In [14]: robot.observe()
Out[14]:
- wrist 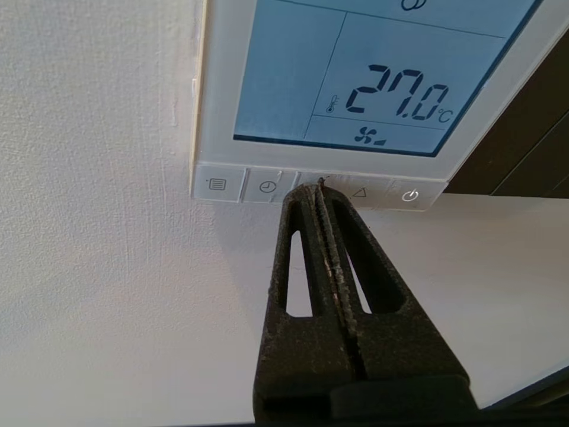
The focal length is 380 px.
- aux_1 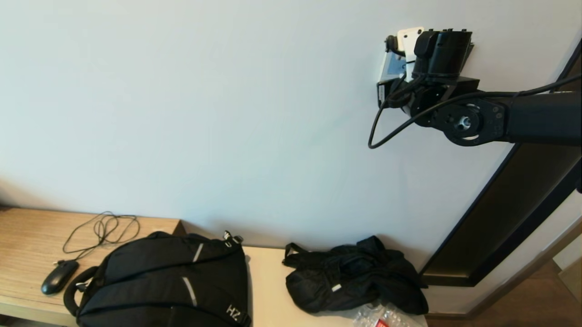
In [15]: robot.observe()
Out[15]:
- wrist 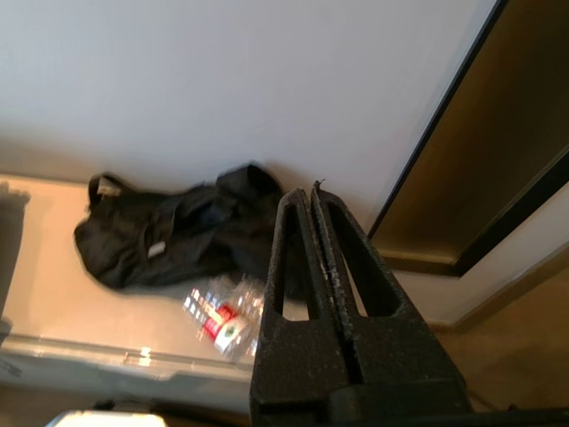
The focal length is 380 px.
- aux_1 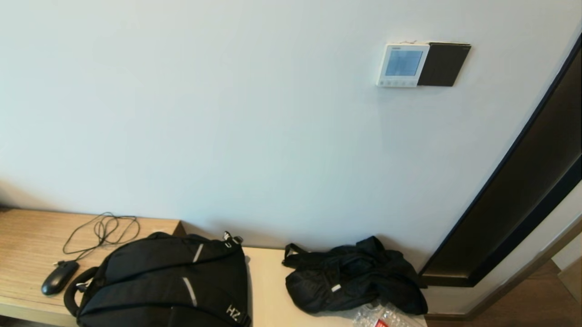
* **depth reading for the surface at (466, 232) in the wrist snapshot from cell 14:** 7.1 inches.
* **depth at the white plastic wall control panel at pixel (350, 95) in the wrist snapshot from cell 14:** 3.8 inches.
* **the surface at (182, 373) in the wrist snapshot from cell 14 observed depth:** 9.4 inches.
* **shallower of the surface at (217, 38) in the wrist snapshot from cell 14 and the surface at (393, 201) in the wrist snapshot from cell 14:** The surface at (217, 38) in the wrist snapshot from cell 14.
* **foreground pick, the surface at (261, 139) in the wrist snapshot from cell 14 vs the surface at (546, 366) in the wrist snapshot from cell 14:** The surface at (261, 139) in the wrist snapshot from cell 14.
